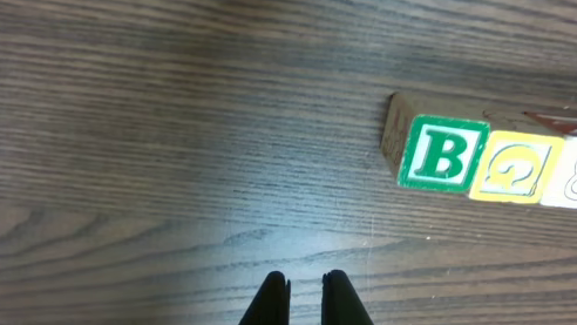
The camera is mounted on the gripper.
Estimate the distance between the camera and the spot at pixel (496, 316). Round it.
0.22 m
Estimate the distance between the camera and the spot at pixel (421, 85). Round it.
0.16 m
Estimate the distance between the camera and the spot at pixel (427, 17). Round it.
0.15 m
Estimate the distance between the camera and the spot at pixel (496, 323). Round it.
0.22 m
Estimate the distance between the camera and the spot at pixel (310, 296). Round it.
0.21 m
